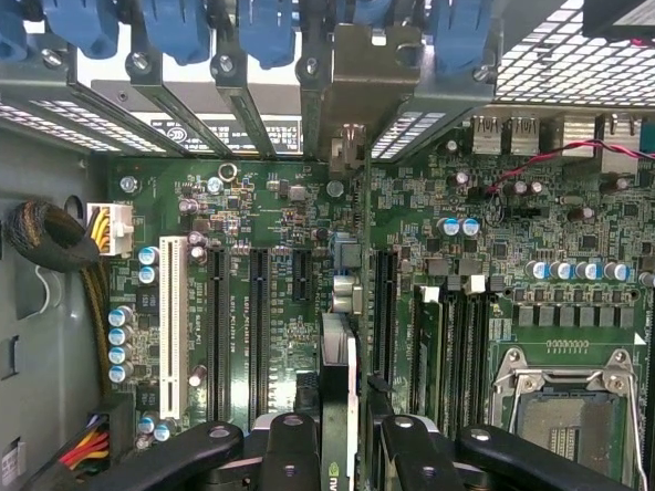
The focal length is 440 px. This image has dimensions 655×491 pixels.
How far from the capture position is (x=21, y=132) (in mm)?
148

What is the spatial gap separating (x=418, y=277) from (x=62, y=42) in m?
0.171

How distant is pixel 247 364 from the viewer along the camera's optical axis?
215 millimetres

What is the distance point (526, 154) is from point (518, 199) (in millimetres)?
24

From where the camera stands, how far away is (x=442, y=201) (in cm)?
21.7

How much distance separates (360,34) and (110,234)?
140 mm

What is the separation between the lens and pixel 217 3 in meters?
0.097

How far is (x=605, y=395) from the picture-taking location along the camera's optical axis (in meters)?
0.223

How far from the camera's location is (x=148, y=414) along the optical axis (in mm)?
210

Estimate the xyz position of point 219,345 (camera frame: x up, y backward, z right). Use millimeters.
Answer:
(-49, -213, -53)

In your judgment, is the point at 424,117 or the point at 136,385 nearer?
the point at 424,117

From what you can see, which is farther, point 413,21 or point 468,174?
point 468,174

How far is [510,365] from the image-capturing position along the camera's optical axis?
220 millimetres

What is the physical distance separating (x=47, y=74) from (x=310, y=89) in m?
0.063

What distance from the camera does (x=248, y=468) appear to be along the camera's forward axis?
9.0 centimetres

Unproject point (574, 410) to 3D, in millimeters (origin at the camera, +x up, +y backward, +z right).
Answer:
(-85, -222, 127)

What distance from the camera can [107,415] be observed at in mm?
193

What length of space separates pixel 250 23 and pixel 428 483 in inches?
3.83

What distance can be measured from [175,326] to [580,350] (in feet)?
0.664

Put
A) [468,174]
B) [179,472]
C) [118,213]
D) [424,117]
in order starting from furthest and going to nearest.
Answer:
[468,174] → [118,213] → [424,117] → [179,472]

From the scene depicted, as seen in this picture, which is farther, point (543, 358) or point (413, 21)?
point (543, 358)

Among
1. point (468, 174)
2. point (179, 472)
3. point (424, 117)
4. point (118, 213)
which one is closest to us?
point (179, 472)

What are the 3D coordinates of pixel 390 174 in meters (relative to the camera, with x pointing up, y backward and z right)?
(0.035, -0.216, 0.031)
